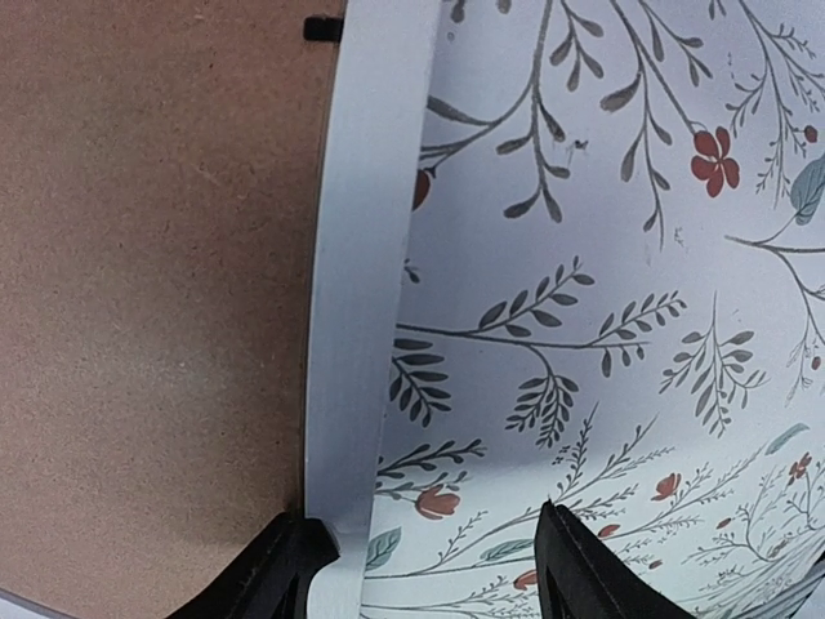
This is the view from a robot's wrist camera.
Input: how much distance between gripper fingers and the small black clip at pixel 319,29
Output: 105 millimetres.
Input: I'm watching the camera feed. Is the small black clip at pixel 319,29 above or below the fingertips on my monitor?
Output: Above.
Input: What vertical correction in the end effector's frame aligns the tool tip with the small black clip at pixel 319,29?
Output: Up by 103 millimetres.
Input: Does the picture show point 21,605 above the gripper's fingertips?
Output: No.
